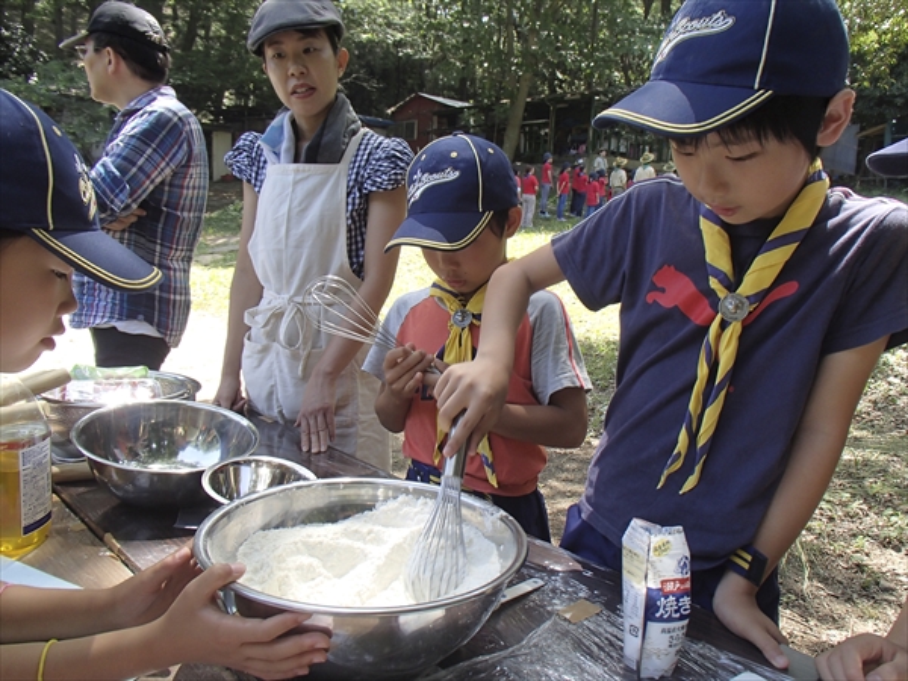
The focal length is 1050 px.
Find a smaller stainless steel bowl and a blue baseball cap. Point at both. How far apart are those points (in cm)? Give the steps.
Smaller stainless steel bowl: pixel (161, 448), depth ≈ 157.6 cm
Blue baseball cap: pixel (454, 192), depth ≈ 160.0 cm
Difference across the image ≈ 58.6 cm
Depth difference = 160.0 - 157.6 = 2.4 cm
Total distance = √(difference across the image² + depth difference²) = √(58.6² + 2.4²) = 58.6 cm
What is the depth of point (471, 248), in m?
1.604
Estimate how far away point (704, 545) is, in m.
1.279
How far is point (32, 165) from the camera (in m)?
1.171
